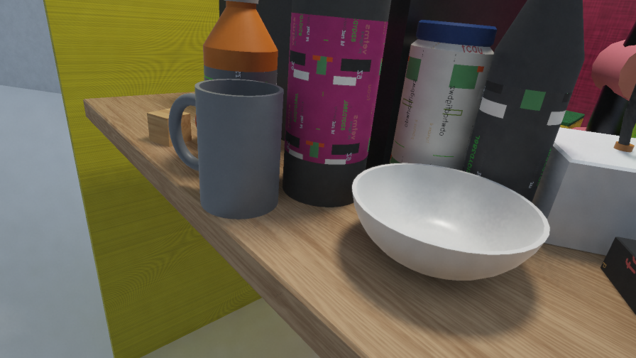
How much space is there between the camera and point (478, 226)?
284 mm

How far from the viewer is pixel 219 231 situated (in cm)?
28.1

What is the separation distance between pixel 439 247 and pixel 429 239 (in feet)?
0.269

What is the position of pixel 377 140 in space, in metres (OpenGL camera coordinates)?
(0.059, 0.037, -0.363)

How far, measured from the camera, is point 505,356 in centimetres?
18.9

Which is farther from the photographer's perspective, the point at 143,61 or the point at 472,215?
the point at 143,61

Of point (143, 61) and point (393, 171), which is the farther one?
point (143, 61)

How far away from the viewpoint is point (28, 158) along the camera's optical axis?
6.510 ft

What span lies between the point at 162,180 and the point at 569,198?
351 millimetres

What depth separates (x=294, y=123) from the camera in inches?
11.84

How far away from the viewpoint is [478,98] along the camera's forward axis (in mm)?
302

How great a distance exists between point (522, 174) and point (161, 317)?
940 mm

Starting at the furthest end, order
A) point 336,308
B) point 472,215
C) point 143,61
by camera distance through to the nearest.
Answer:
point 143,61 > point 472,215 > point 336,308

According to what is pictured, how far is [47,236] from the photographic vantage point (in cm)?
137.6

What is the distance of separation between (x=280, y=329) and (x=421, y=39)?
3.174 ft

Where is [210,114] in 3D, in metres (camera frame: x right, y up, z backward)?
(-0.075, 0.045, -0.256)

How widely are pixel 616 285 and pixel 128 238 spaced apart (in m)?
0.837

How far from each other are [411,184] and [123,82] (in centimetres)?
61.4

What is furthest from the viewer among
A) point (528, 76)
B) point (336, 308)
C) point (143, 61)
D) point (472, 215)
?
point (143, 61)

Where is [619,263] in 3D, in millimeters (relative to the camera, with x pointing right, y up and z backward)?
(203, -57, -248)

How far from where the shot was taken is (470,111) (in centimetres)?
30.2

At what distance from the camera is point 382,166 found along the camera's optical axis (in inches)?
11.67
